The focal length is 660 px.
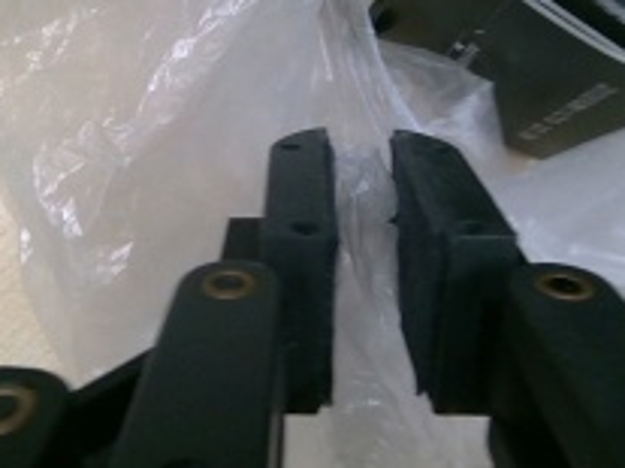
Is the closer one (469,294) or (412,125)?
(469,294)

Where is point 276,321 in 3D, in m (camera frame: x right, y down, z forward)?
(-0.004, 0.009, 0.068)

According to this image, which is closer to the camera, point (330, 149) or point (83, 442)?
point (83, 442)

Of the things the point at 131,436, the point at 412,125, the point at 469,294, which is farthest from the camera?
the point at 412,125

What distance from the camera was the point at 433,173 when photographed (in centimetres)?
9.2

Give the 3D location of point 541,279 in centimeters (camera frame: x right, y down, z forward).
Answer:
(2.6, 0.5, 7.5)

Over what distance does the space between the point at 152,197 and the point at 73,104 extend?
0.069 ft

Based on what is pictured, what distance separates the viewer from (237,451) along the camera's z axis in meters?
0.054

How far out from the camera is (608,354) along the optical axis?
64mm

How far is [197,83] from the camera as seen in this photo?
11.0cm

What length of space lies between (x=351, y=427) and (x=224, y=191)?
0.044 m

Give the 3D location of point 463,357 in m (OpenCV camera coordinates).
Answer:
(0.018, 0.015, 0.080)

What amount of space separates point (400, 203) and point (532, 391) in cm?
3.6

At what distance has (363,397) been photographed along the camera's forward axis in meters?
0.106

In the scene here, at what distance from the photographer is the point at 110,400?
6.8 centimetres

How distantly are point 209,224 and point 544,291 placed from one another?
0.060 meters

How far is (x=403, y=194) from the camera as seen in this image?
0.308 ft

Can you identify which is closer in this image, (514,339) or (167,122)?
(514,339)

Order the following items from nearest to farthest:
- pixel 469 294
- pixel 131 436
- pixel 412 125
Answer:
pixel 131 436 < pixel 469 294 < pixel 412 125

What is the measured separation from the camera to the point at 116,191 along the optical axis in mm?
112

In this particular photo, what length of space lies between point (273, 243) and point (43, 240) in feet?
0.192

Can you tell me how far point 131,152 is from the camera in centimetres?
11.1

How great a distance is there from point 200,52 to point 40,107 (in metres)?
0.029
